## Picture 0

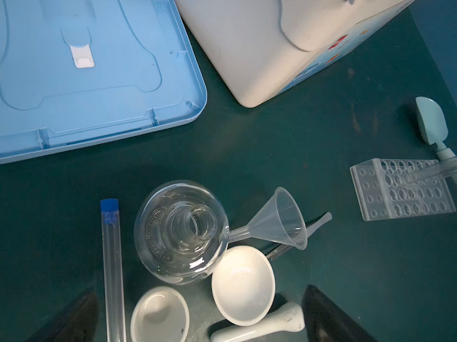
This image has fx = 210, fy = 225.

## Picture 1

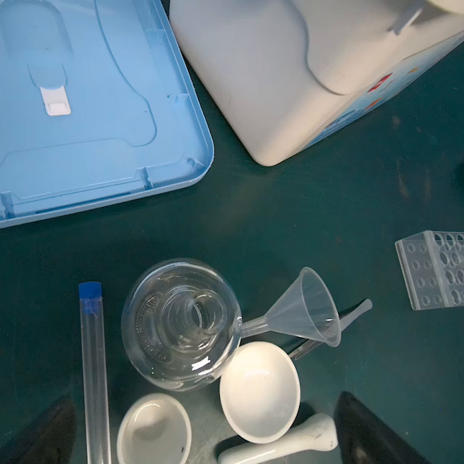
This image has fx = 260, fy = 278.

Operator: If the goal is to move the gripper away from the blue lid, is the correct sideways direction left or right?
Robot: Right
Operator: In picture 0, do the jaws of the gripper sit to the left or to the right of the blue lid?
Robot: Right
